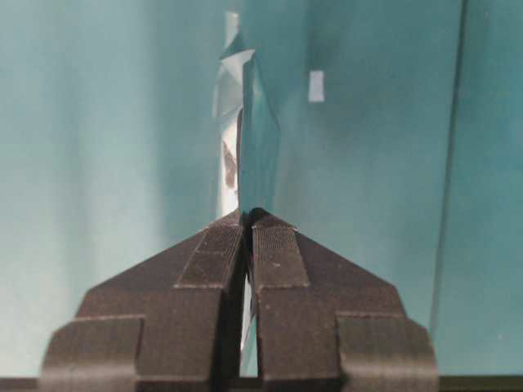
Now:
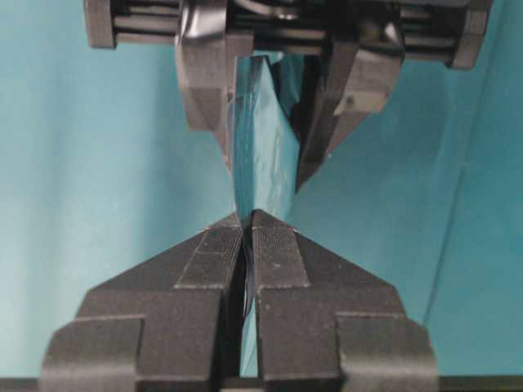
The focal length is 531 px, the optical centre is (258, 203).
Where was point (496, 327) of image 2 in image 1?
[514, 250]
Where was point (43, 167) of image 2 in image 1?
[65, 147]
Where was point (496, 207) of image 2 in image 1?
[496, 130]
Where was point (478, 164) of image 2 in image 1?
[472, 90]
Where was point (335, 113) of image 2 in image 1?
moved
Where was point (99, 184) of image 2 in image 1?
[117, 156]
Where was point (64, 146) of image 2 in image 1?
[81, 125]
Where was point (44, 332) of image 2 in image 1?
hidden
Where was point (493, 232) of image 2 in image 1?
[497, 155]
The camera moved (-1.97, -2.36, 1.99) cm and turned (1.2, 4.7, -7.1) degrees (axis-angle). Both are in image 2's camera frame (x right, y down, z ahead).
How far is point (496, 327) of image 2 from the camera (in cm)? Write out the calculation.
Match in image 1: (514, 250)
Lens distortion: small
With the camera's turn undone = (514, 250) rotated by (-1.2, -4.7, 7.1) degrees = (455, 287)
Shift in x = 455 - 496 = -41 px
Pixels from centre = 455 - 258 = 197 px
Depth = (focal length * move right - pixels from centre * move ahead) / shift = (531 * (-1.97) - 197 * 1.99) / (-41) = (-1046.07 - 392.03) / (-41) = -1438.1 / (-41) = 35.1 cm
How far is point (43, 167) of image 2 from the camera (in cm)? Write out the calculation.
Match in image 1: (65, 147)
Lens distortion: small
With the camera's turn undone = (65, 147) rotated by (-1.2, -4.7, 7.1) degrees = (23, 130)
Shift in y = 130 - 167 = -37 px
Pixels from centre = 130 - 203 = -73 px
Depth = (focal length * move down - pixels from centre * move ahead) / shift = (531 * (-2.36) - (-73) * 1.99) / (-37) = (-1253.16 - (-145.27)) / (-37) = -1107.89 / (-37) = 29.9 cm
